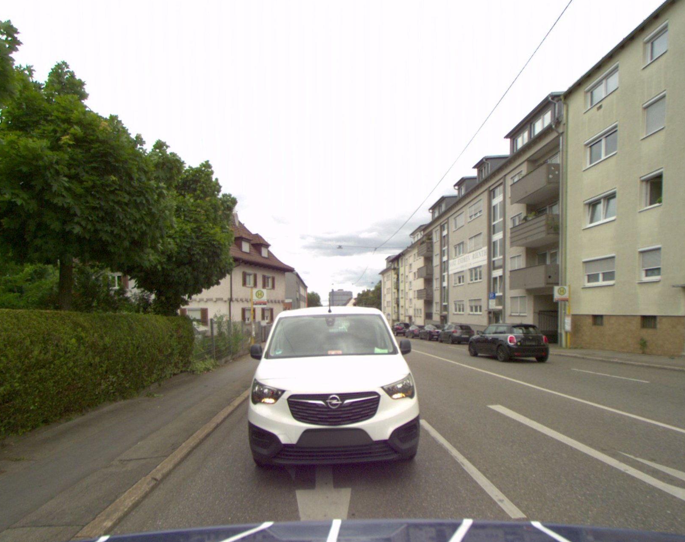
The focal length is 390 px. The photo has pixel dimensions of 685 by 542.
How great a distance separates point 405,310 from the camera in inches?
2475

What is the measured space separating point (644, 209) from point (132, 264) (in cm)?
1886

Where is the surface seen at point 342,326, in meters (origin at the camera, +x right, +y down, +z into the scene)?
(-0.01, 0.74, 5.00)

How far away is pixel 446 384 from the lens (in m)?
9.63

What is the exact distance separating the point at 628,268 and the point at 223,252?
1675 cm

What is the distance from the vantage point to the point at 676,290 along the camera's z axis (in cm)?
1455

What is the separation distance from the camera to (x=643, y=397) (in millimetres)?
7846

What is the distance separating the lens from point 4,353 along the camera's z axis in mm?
4270

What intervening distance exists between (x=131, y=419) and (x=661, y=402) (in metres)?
9.88

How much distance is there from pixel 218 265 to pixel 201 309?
20920 mm

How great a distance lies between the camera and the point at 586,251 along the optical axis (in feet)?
64.5

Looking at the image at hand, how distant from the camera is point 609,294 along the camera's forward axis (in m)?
17.9

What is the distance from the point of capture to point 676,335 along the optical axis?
47.1 ft

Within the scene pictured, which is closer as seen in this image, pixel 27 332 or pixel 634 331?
pixel 27 332

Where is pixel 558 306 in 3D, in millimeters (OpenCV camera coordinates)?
(13430, 2307, 24252)

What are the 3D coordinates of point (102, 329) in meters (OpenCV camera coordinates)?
(-4.03, 0.99, 6.37)

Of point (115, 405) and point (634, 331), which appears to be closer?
point (115, 405)

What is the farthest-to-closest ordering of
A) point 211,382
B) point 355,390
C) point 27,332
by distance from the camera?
point 211,382, point 27,332, point 355,390

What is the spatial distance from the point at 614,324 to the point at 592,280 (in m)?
4.05

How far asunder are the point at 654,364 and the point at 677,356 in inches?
62.4

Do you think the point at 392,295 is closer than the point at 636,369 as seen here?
No

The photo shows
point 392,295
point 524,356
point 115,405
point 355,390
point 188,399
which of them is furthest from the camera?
point 392,295

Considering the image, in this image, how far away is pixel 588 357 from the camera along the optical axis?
641 inches
